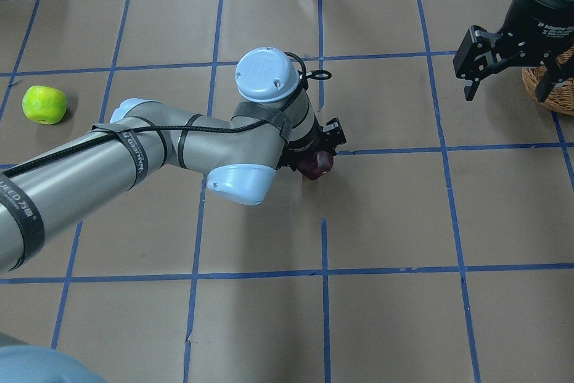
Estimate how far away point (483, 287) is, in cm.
76.1
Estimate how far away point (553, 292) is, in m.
0.750
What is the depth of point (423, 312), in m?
0.748
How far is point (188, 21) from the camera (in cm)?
104.8
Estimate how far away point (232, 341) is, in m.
0.745
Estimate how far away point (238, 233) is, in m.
0.828
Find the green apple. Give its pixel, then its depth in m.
(47, 105), 0.900 m
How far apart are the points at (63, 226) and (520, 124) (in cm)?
83.2
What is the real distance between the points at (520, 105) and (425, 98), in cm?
19.5
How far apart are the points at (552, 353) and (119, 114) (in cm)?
76.5
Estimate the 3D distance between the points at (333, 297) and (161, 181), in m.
0.415
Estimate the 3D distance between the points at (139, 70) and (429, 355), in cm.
84.6
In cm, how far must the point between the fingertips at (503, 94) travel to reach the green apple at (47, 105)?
87.2
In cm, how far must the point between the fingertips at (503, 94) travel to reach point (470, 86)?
5.5
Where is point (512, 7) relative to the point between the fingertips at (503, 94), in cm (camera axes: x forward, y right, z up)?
-11.7, -4.2, 7.2
